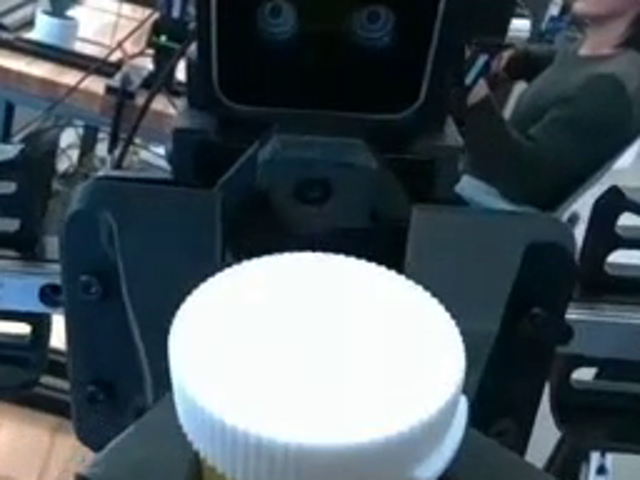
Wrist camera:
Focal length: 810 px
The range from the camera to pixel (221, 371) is 75 mm.
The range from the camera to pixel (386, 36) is 165 mm.
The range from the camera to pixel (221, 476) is 74 mm.
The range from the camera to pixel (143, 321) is 142 mm.
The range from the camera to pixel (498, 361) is 162 mm.
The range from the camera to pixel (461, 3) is 159 mm.
